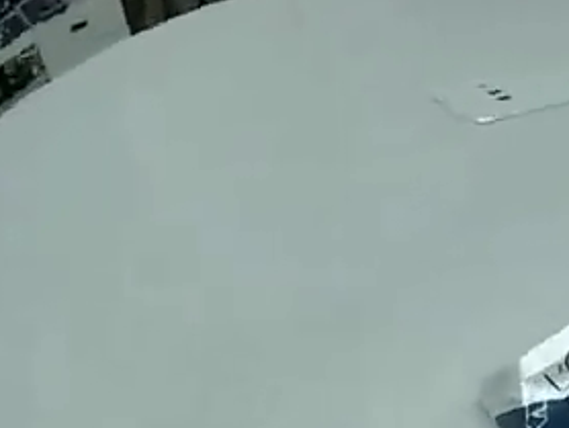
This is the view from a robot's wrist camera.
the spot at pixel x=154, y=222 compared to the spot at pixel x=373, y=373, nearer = spot at pixel x=373, y=373
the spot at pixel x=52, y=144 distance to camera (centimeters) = 37.8
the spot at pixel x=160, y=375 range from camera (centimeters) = 15.7
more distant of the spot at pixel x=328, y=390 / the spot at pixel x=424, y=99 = spot at pixel x=424, y=99
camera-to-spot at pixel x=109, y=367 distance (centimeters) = 16.6
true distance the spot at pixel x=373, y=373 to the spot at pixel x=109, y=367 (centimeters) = 11.1
